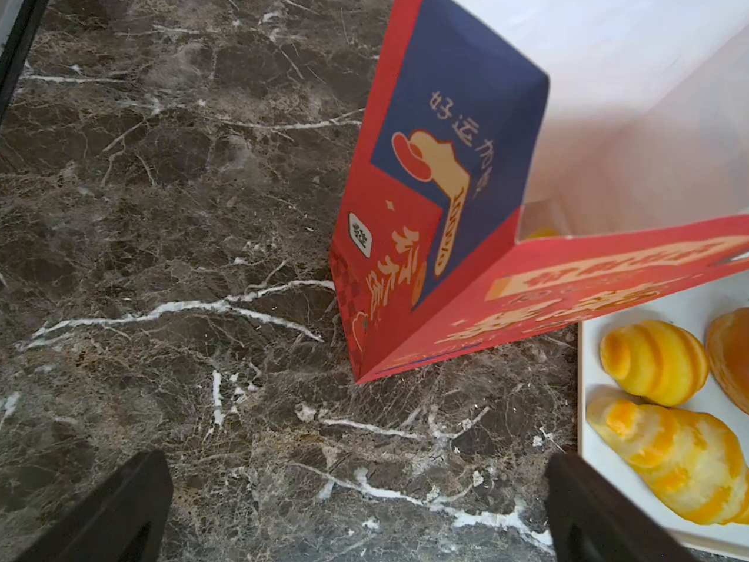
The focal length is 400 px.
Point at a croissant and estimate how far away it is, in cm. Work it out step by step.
Location: (676, 446)
Edge pixels: (649, 487), (720, 421)
Size in pixels = sqrt((720 - 649)^2 + (487 - 421)^2) = 97 px
Actual size: about 8.0 cm
Distance = focal length * actual size / size in pixels = 400 * 8.0 / 97 = 33.0 cm
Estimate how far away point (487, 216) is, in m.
0.107
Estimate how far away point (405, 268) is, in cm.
17.4
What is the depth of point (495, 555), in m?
0.311
